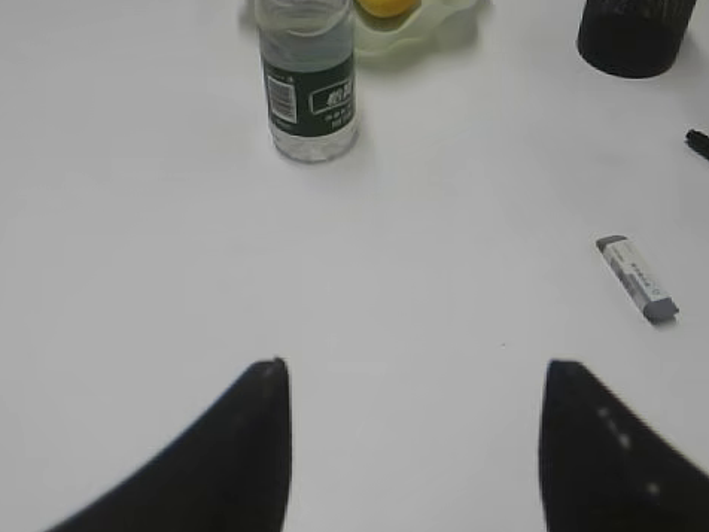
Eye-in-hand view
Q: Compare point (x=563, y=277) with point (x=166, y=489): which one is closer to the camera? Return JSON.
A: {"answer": "point (x=166, y=489)"}
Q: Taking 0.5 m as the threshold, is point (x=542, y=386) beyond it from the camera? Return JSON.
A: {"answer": false}
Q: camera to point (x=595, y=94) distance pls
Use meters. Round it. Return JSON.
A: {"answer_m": 0.53}
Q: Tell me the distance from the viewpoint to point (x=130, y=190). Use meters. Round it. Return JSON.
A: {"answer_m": 0.48}
